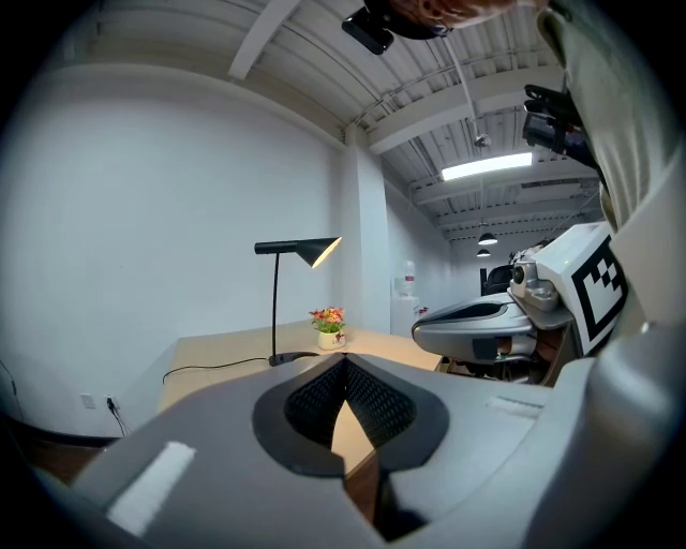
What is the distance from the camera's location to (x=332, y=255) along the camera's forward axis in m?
1.508

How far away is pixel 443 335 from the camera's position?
116mm

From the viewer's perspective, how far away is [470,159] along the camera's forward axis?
1.998 m

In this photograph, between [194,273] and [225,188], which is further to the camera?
[225,188]

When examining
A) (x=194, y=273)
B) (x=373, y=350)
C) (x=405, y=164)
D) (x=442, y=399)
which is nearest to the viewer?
(x=442, y=399)

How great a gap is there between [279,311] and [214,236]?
65.4cm

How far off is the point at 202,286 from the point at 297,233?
0.771 meters

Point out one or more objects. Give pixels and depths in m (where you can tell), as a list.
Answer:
- desk lamp [309, 250]: 0.528 m
- tube light [489, 165]

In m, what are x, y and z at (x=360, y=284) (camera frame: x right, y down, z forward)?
(0.156, 0.112, 1.423)

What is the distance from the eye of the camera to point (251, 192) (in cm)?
97.7

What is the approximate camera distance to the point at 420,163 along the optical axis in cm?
239.7

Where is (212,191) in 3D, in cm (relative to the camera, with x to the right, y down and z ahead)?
(-81.8, -50.8, 79.2)

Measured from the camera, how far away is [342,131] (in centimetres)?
161.3

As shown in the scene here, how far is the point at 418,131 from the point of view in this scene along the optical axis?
1.364 m

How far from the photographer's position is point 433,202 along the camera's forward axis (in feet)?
11.993

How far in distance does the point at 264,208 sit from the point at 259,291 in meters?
0.584

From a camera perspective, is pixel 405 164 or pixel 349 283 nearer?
pixel 349 283

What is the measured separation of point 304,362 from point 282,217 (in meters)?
1.246
